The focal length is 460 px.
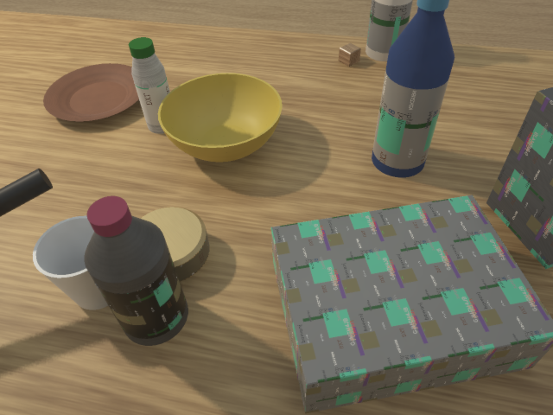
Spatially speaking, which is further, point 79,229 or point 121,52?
point 121,52

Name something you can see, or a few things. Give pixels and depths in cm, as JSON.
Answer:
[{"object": "bottle", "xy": [135, 272], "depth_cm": 36.0}, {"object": "plate", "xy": [92, 92], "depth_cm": 72.4}, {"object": "block", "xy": [349, 54], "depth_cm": 74.2}, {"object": "bowl", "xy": [220, 116], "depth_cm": 66.5}]

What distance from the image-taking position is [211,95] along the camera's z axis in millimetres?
661

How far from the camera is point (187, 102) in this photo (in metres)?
0.647

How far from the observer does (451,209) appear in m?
0.457

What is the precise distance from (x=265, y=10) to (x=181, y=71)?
1.915 meters

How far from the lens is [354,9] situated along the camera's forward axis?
245.9 centimetres

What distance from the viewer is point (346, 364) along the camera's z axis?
0.356 meters

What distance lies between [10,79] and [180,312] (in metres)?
0.574

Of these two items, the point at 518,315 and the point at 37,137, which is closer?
the point at 518,315

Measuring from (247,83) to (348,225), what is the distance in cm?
30.0

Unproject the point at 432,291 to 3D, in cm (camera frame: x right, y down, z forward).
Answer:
(13.4, 7.3, 39.6)

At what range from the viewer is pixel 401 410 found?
0.395 m

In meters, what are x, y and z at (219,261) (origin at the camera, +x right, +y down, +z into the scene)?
(-0.063, 0.059, 0.505)

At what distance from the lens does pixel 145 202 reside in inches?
22.35

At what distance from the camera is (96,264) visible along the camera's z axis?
360 millimetres

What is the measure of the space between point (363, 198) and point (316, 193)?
57 mm

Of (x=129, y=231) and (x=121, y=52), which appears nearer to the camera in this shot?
(x=129, y=231)
